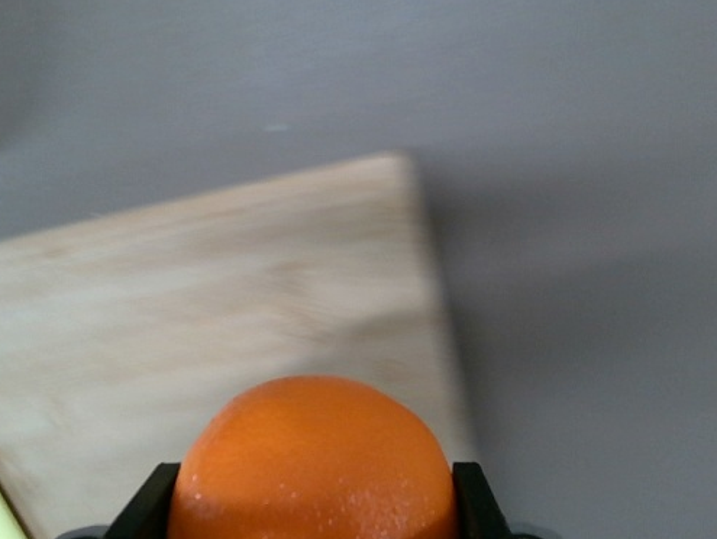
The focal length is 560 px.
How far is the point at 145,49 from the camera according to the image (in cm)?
22.3

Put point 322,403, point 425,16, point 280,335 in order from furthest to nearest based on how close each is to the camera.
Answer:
1. point 280,335
2. point 425,16
3. point 322,403

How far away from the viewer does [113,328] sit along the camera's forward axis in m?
0.242

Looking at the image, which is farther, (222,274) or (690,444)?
(690,444)

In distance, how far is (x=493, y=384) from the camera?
0.826 feet

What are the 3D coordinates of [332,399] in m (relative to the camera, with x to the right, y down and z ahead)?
(-0.006, 0.032, 0.138)

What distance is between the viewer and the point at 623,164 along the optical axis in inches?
8.83

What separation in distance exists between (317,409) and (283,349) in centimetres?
10.8

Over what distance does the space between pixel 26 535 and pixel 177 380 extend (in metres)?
0.122

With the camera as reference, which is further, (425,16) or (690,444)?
(690,444)

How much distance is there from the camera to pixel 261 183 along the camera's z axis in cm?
22.5

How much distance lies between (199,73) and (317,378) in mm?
142

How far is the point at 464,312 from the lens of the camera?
0.800 ft

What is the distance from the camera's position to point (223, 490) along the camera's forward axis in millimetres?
123

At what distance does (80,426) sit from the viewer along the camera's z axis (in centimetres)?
25.6

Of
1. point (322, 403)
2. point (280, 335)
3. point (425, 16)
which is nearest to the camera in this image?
point (322, 403)

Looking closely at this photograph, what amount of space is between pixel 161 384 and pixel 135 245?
2.49 inches

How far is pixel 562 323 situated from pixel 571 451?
0.207 feet

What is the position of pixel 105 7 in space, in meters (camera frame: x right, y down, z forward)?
(-0.101, -0.104, 0.220)

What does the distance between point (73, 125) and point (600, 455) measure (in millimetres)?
275

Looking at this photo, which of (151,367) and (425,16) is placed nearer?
(425,16)

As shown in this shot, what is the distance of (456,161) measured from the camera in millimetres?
228

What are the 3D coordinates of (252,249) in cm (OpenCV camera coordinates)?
(-4.3, -0.8, 23.0)
